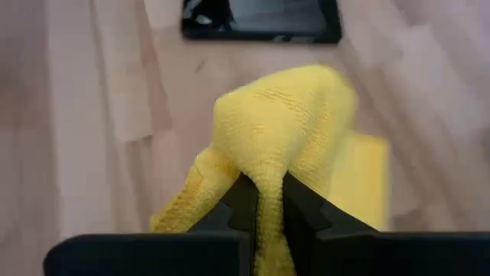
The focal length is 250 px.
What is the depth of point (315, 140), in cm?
10.3
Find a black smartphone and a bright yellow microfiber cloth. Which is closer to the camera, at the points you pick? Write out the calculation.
Black smartphone: pixel (272, 20), depth ≈ 23.6 cm
Bright yellow microfiber cloth: pixel (283, 130), depth ≈ 8.9 cm
Comparison: 8.9 < 23.6
Closer to the camera: bright yellow microfiber cloth
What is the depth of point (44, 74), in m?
0.209
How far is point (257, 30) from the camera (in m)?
0.230
